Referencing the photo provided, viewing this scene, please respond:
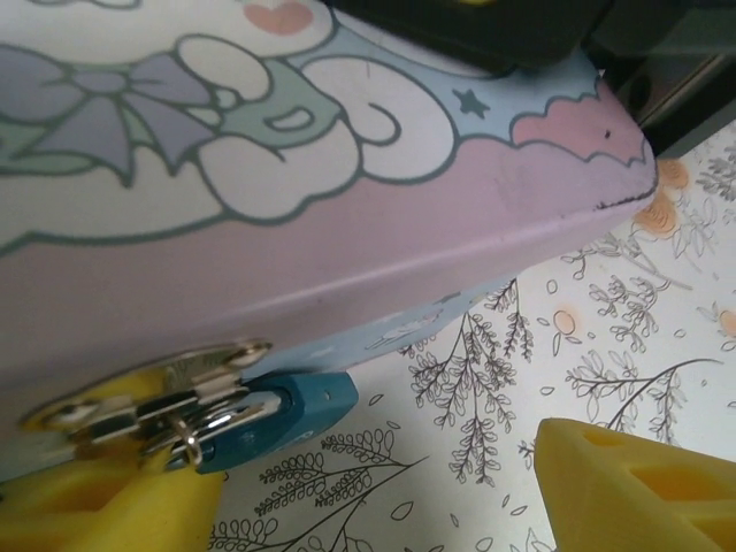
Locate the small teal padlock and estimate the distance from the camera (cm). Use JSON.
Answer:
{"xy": [288, 414], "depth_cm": 7.6}

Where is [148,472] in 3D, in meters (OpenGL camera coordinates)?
(-0.035, -0.031, -0.070)

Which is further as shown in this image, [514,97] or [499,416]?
[499,416]

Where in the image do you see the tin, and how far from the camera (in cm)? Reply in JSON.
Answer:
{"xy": [345, 230], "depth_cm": 4.7}

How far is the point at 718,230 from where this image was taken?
22.2cm

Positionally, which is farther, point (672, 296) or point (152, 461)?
point (672, 296)

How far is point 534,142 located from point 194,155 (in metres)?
0.044

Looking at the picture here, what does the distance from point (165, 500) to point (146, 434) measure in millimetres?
15

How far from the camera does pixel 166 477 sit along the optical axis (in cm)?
7.1

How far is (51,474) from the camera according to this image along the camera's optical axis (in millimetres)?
70

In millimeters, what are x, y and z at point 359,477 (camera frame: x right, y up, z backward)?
(-3, -49, -108)

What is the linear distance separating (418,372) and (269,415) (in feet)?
0.200

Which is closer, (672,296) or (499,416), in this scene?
(499,416)

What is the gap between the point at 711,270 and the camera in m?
0.204

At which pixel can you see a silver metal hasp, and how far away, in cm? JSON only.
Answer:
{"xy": [174, 397], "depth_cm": 5.9}

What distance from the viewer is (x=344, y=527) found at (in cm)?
10.2

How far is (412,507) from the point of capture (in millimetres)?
110

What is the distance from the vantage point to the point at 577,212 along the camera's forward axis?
0.060 meters

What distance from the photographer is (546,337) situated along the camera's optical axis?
0.150 metres

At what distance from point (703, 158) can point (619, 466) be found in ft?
0.838
